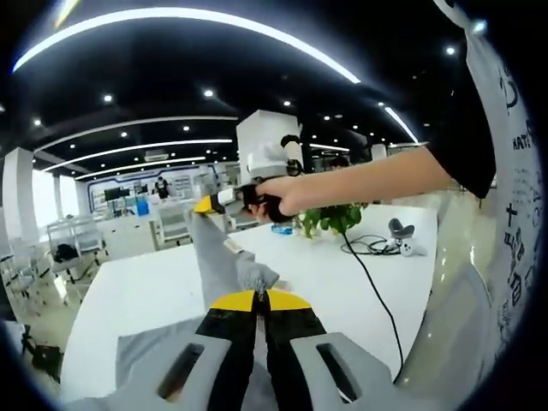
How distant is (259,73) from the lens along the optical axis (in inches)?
96.44

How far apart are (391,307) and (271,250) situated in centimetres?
63.3

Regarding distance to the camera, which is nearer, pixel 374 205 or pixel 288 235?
pixel 288 235

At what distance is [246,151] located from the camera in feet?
13.44

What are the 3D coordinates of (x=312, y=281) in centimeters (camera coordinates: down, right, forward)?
(24.8, 15.2, 57.7)

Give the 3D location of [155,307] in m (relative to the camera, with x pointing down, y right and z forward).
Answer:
(0.318, -0.364, 0.437)

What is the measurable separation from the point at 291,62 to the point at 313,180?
3043 millimetres

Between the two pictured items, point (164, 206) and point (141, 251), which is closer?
point (141, 251)

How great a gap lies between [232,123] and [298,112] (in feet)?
5.87

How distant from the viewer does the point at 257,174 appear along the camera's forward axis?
31.4 cm

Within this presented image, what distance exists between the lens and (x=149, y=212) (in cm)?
292.3

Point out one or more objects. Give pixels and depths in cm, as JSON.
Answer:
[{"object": "table", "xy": [153, 291], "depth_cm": 52.8}]

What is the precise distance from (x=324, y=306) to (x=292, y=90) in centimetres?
373.3

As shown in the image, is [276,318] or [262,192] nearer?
[276,318]

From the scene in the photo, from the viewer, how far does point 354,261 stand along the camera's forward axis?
66.1 cm

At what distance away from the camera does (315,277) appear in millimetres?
596

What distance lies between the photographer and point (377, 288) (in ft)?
1.50

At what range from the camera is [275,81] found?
274.8cm
